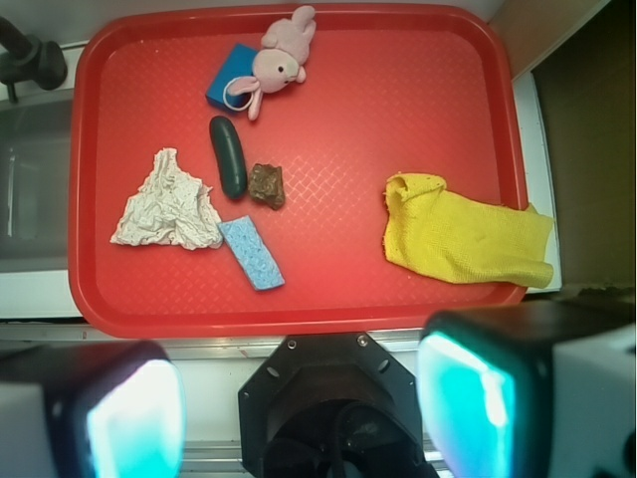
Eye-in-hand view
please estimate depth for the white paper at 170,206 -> About 0.275 meters.
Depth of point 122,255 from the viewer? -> About 0.285 meters from the camera.
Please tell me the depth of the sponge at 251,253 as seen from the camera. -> The depth is 0.277 meters.
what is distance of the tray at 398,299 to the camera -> The depth is 0.287 meters.
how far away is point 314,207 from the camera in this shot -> The depth is 0.292 meters.
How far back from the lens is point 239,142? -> It's about 0.282 meters away.
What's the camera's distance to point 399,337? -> Estimated at 0.279 meters.
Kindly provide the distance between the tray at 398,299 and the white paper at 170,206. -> 0.211 meters
